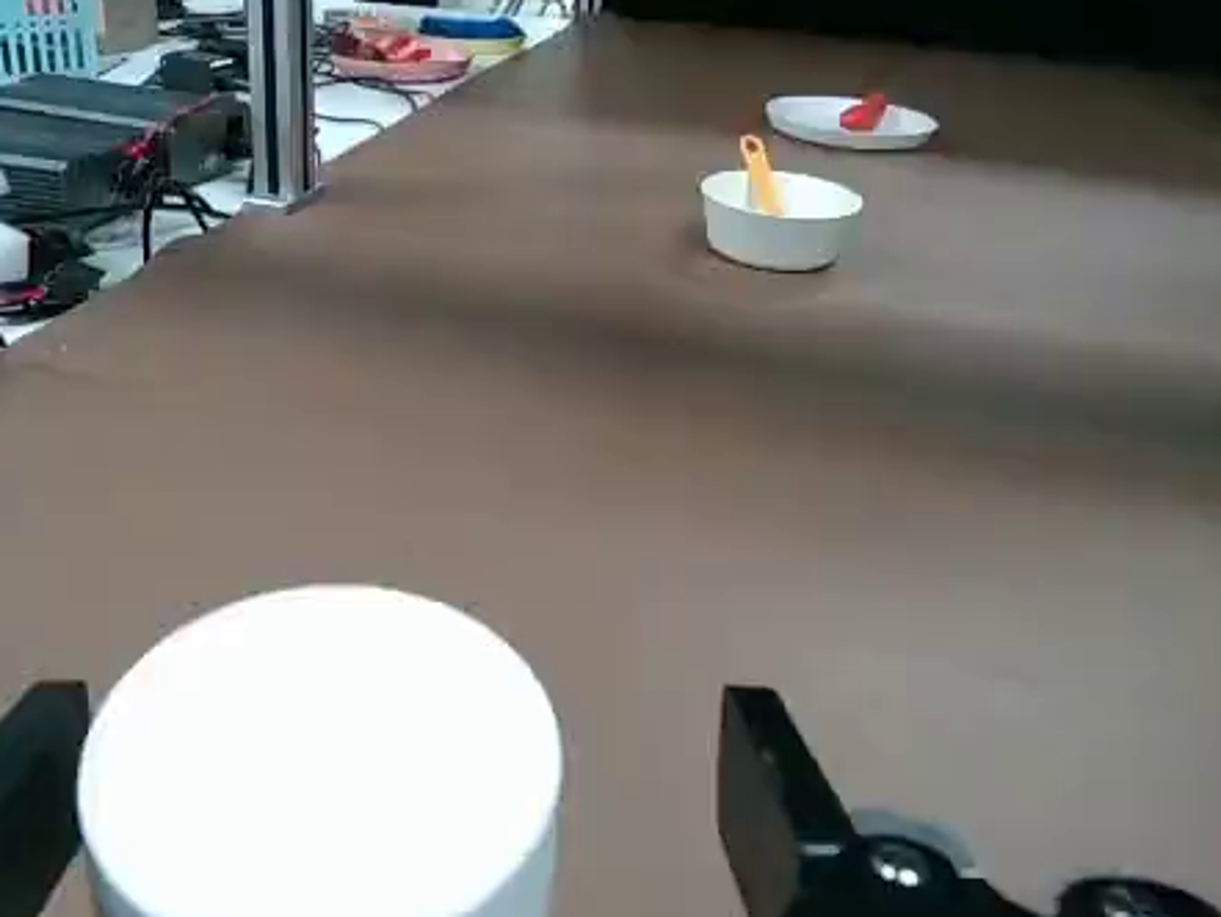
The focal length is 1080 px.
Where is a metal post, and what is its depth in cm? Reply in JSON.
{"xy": [283, 128], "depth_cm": 85.2}
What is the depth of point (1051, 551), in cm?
48.0
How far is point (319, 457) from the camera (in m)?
0.532
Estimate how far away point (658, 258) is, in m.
0.803
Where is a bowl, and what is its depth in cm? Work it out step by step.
Pixel: (799, 241)
Edge pixels: (705, 214), (848, 228)
Size in the image = √((848 − 705)² + (228 − 214)²) = 144 px
Actual size ≈ 10.2 cm
Depth = focal length × actual size ÷ size in the image = 1080 × 10.2 ÷ 144 = 76.5 cm
